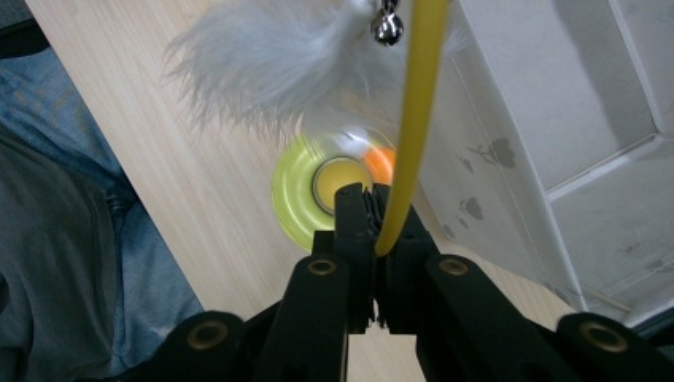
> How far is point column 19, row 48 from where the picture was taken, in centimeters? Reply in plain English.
Point column 19, row 48 appears at a camera distance of 44.8 centimeters.
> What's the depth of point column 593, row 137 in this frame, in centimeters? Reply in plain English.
Point column 593, row 137 sits 38.4 centimeters from the camera.
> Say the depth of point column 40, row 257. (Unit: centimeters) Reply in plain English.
The range from the camera to point column 40, row 257 is 31.5 centimeters.
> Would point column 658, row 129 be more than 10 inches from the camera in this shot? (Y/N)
Y
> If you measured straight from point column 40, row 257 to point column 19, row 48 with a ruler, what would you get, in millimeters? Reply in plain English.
The segment joining point column 40, row 257 and point column 19, row 48 has a length of 313 millimeters.
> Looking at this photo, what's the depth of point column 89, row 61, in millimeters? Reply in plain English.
The range from the camera to point column 89, row 61 is 350 millimeters.
